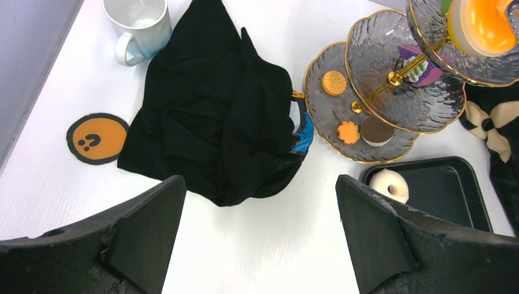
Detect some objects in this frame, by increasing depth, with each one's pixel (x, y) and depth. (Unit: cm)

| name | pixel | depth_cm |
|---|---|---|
| orange and white toy | [477, 27] | 21.6 |
| white mug | [142, 28] | 37.2 |
| purple toy pastry | [426, 73] | 38.1 |
| black cloth | [213, 114] | 39.1 |
| orange paw print coaster | [97, 139] | 40.2 |
| white donut | [390, 184] | 45.1 |
| brown and white cookie | [375, 132] | 46.1 |
| orange flower-shaped cookie | [347, 131] | 47.2 |
| orange round cookie | [333, 82] | 49.6 |
| black rectangular tray | [446, 188] | 50.3 |
| black cloth | [491, 115] | 51.4 |

